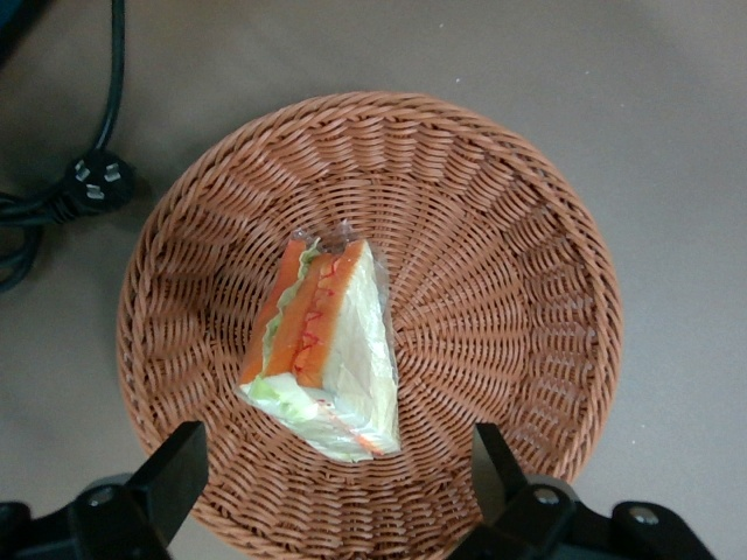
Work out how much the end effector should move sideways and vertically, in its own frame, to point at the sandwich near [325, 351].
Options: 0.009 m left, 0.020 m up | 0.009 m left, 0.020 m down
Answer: 0.009 m left, 0.020 m up
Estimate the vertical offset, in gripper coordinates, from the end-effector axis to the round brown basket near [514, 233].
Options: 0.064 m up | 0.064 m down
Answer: 0.064 m up
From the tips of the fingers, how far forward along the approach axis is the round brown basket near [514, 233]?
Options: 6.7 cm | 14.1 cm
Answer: 14.1 cm
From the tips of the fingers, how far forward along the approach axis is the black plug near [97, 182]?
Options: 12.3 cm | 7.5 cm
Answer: 12.3 cm
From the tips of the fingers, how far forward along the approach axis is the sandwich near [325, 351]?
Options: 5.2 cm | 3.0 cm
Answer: 3.0 cm
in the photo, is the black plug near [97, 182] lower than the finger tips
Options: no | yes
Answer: no
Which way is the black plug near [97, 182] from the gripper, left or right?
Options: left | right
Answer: left
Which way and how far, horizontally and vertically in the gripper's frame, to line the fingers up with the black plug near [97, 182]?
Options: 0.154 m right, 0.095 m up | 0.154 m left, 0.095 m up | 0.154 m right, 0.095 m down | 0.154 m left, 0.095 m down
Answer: 0.154 m left, 0.095 m up
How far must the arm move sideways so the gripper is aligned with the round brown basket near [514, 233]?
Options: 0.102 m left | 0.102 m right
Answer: 0.102 m right
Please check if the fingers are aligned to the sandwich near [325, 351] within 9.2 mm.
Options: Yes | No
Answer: No
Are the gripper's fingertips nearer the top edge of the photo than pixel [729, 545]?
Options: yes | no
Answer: yes
